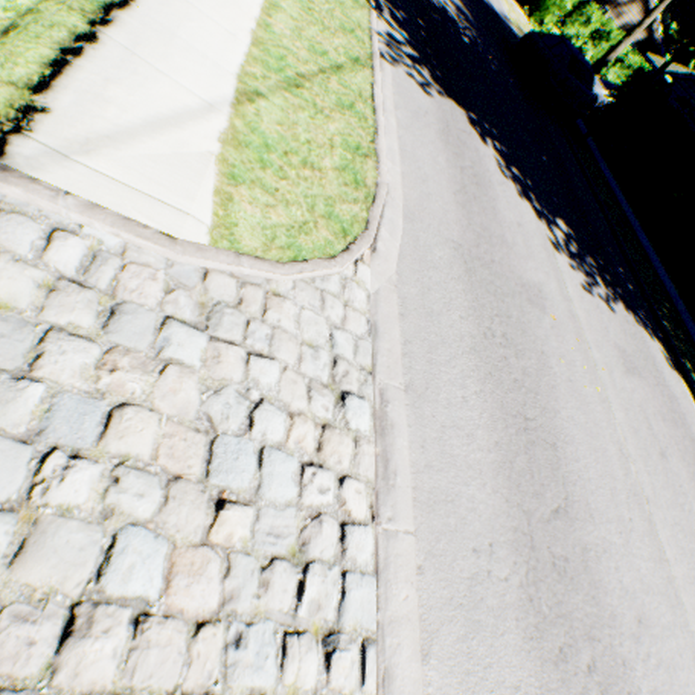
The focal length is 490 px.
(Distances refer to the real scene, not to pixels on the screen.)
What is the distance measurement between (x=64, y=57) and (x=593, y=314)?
8.77 m

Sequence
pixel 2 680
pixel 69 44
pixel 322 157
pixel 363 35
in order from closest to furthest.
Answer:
pixel 2 680, pixel 69 44, pixel 322 157, pixel 363 35

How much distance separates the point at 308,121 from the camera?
599 cm

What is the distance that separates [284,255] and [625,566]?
16.1ft

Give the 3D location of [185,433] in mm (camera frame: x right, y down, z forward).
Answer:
(-972, 527, 2886)

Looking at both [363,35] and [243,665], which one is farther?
[363,35]

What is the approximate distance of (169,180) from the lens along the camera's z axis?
396 centimetres

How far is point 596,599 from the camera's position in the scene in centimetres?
455

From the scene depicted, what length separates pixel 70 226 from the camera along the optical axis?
3.24 metres

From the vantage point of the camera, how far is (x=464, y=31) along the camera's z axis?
634 inches

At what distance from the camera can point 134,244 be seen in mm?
3458

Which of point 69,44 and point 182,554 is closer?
point 182,554

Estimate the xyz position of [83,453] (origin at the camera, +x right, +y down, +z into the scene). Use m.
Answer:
(-1.37, 0.56, 2.49)

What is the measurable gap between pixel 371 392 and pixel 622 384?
600cm

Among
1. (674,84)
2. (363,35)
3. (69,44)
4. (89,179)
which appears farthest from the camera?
(674,84)

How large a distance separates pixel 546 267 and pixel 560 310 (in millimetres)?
1093

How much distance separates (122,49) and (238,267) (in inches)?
92.4

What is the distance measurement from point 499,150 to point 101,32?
349 inches

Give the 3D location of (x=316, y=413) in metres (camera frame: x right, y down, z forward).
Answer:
(-0.23, 0.51, 3.62)

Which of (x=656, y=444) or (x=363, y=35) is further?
(x=363, y=35)

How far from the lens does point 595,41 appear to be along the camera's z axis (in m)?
46.0

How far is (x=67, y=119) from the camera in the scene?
3.66m

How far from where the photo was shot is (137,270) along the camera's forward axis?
335 cm
